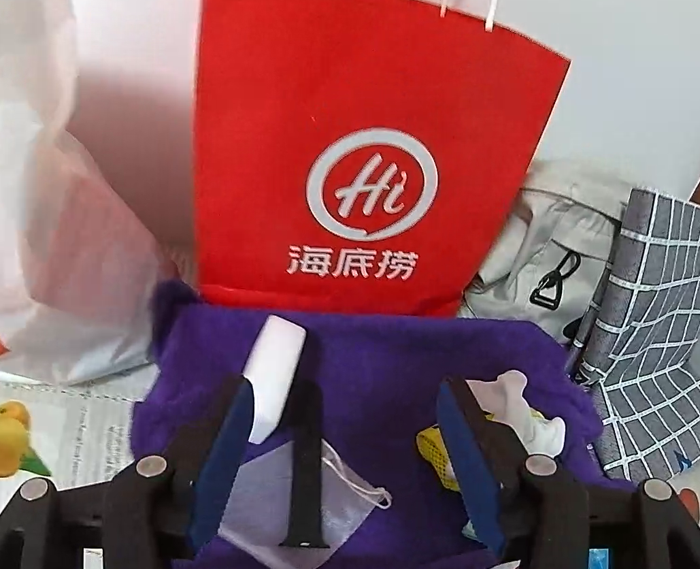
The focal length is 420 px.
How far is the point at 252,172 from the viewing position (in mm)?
242

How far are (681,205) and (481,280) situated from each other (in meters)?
0.224

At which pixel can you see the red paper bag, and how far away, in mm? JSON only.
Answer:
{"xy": [366, 145], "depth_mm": 239}

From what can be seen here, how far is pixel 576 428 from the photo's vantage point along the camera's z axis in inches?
12.28

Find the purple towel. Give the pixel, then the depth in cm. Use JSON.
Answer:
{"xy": [393, 363], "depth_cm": 35.2}

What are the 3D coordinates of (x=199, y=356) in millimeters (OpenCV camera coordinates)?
(-111, 54, 293)

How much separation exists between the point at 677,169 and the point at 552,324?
0.362 metres

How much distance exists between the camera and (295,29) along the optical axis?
18.4 cm

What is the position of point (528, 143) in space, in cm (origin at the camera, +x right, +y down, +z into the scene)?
(12.3, -9.6, 25.6)

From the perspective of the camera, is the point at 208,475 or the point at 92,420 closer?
the point at 208,475

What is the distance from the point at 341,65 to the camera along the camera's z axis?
20.2cm

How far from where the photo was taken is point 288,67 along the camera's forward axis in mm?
198

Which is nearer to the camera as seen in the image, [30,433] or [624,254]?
[30,433]

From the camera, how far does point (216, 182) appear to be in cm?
24.4

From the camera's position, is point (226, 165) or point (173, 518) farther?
point (226, 165)

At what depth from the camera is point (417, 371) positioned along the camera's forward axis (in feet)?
1.160

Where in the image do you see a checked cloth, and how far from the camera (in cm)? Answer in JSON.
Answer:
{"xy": [665, 322], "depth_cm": 37.7}

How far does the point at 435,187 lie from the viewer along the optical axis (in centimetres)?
26.8

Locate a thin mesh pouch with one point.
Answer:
[345,493]

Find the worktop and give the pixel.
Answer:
(12,486)

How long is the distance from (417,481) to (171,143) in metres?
0.339

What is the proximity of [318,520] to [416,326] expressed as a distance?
0.179 meters

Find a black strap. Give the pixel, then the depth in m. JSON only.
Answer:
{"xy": [305, 472], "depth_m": 0.270}
